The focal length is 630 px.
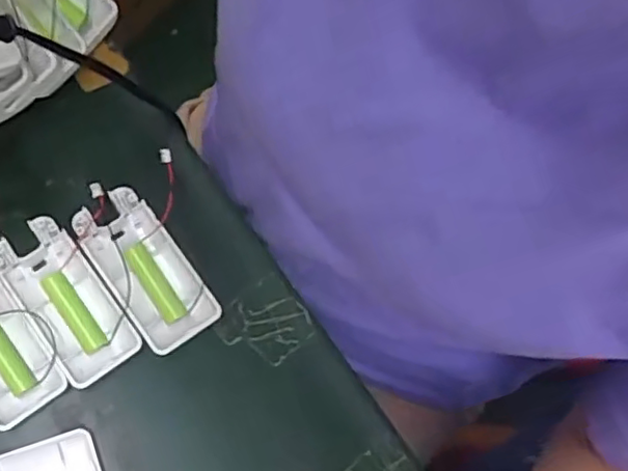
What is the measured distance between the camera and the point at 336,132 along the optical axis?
27.7 cm

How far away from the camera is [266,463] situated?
0.347 m

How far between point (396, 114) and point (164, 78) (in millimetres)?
1148

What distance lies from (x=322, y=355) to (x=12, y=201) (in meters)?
0.201

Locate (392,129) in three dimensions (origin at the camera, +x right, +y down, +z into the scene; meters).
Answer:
(0.027, -0.040, 0.261)

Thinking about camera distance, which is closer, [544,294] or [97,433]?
[544,294]

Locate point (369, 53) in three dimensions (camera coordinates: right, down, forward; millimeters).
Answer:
(17, -66, 249)

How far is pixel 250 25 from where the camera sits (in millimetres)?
291

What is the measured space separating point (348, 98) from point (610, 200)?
0.096 meters

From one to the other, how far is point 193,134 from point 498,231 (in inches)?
14.54

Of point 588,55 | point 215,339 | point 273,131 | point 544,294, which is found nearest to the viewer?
point 588,55

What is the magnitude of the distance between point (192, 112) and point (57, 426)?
1.116 ft

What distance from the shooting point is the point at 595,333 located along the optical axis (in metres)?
0.268

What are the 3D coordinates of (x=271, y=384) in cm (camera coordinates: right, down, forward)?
(-2.5, 8.4, 36.0)

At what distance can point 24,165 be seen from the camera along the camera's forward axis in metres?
0.352

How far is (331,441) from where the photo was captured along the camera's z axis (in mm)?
360

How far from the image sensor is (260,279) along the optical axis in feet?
1.228

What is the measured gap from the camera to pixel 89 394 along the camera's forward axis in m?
0.326

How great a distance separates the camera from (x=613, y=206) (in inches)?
8.96

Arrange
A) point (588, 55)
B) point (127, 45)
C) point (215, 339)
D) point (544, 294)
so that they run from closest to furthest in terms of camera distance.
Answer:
point (588, 55), point (544, 294), point (215, 339), point (127, 45)

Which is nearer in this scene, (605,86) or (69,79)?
(605,86)

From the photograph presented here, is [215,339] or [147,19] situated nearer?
[215,339]

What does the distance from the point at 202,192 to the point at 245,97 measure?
0.081 m
